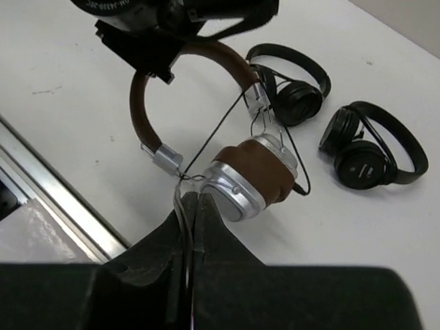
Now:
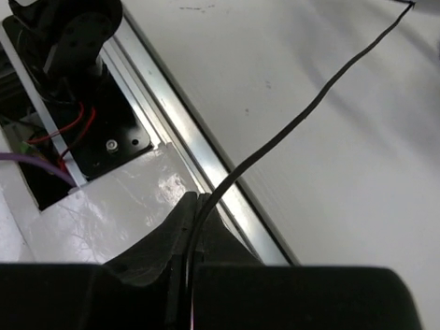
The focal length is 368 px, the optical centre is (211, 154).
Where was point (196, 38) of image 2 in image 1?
[49, 114]
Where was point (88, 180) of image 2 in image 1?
out of view
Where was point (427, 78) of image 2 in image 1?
[234, 110]
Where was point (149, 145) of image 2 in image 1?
[17, 204]
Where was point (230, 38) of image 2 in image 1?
[77, 109]
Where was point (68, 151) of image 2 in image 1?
out of view
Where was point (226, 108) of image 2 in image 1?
[80, 163]
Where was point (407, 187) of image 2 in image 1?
hidden
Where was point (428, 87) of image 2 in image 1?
[235, 117]
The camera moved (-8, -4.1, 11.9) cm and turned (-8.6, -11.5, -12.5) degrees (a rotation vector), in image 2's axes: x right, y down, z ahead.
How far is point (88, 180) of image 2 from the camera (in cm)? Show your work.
Match in image 1: out of view, so can't triangulate
Estimated depth ≈ 33.0 cm
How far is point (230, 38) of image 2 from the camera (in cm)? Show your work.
Match in image 1: (77, 109)
Lens distortion: small
Corrected for the turn = (77, 109) rotated by (8.6, 11.5, 12.5) degrees = (171, 35)
Parallax in x = 171 - 230 = -59 px
Pixels from centre = 171 - 211 = -40 px
Depth = (focal length * move right - pixels from centre * move ahead) / parallax = (368 * (-8) - (-40) * 11.9) / (-59) = (-2944 - (-476)) / (-59) = -2468 / (-59) = 41.8 cm
